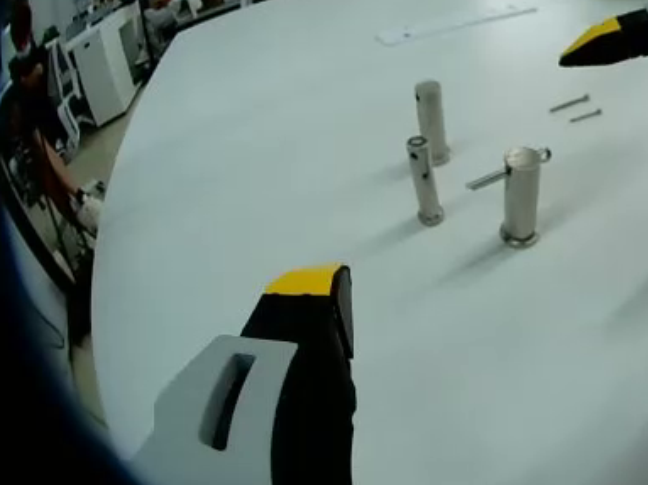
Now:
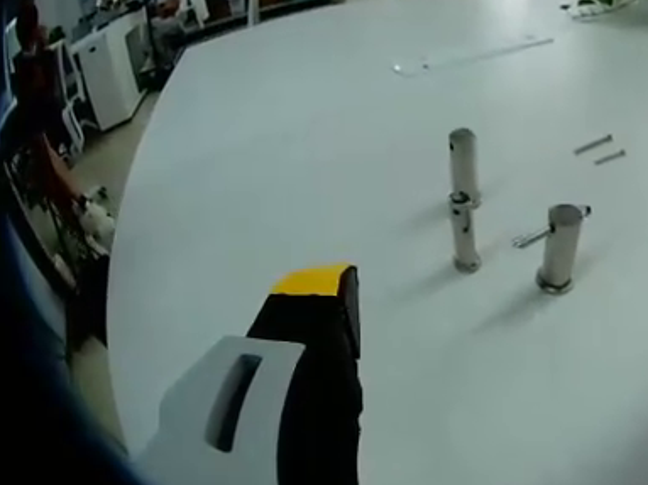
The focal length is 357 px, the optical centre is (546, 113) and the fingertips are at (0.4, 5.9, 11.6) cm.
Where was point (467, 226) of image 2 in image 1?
[426, 172]
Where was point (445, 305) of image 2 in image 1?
[408, 256]
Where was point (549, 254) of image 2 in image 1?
[509, 203]
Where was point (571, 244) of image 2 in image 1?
[531, 192]
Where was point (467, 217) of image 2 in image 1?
[426, 162]
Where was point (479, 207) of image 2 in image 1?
[447, 162]
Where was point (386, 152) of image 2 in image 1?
[361, 114]
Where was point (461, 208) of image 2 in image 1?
[418, 152]
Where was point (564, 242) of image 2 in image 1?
[524, 190]
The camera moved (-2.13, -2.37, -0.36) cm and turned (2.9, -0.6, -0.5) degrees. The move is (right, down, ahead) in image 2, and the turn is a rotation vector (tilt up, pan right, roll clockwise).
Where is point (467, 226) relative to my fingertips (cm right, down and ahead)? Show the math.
In image 1: (426, 172)
Lens distortion: small
Without the rotation = (426, 172) rotated by (-2.9, 0.6, 0.5) degrees = (428, 189)
Shift in x = 428 - 467 = -39 px
Pixels from centre = 428 - 546 = -118 px
Depth = (focal length × move right - pixels from centre × move ahead) / shift = (357 × (-2.13) - (-118) × (-0.36)) / (-39) = (-760.41 - 42.48) / (-39) = -802.89 / (-39) = 20.6 cm
Right of the camera ≈ -4.8 cm
Down from the camera ≈ 6.9 cm
Offset = (right, down, depth) - fingertips = (-4.8, 6.9, 20.6) - (0.4, 5.9, 11.6) = (-5.2, 1.0, 9.0) cm
Between the fingers? no
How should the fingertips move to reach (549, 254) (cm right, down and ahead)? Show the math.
In image 1: (509, 203)
Lens distortion: small
Without the rotation = (509, 203) rotated by (-2.9, 0.6, 0.5) degrees = (511, 222)
Shift in x = 511 - 549 = -38 px
Pixels from centre = 511 - 546 = -35 px
Depth = (focal length × move right - pixels from centre × move ahead) / shift = (357 × (-2.13) - (-35) × (-0.36)) / (-38) = (-760.41 - 12.6) / (-38) = -773.01 / (-38) = 20.3 cm
Right of the camera ≈ 0.2 cm
Down from the camera ≈ 8.4 cm
Offset = (right, down, depth) - fingertips = (0.2, 8.4, 20.3) - (0.4, 5.9, 11.6) = (-0.2, 2.5, 8.7) cm
Between the fingers? no
